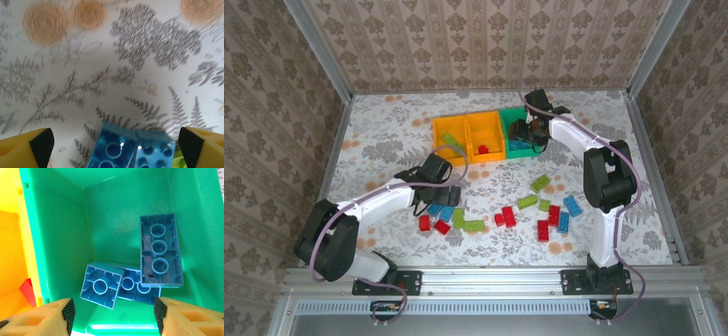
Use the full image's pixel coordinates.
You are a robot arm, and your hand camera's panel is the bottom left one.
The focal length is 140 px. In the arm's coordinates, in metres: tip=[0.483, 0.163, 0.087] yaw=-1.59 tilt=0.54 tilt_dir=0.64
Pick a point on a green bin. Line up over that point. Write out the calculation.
Green bin: at (115, 213)
Where the gripper would land: (128, 288)
Error right in the picture: about -0.021 m
Error up in the picture: about 0.079 m
Picture right, in the arm's axes = (cos(yaw), sin(yaw)) = (cos(-1.59), sin(-1.59)) = (-0.019, -1.000)
Picture up, in the arm's axes = (-sin(yaw), cos(yaw)) = (1.000, -0.019)
Move = error right * picture right + error up * picture up = -0.021 * (-0.019, -1.000) + 0.079 * (1.000, -0.019) = (0.079, 0.019) m
Goal = tip + move = (0.483, 0.163) + (0.079, 0.019) = (0.562, 0.182) m
Length of the move = sqrt(0.079^2 + 0.019^2) = 0.081 m
Already lined up (within 0.02 m)? 0.081 >= 0.02, so no
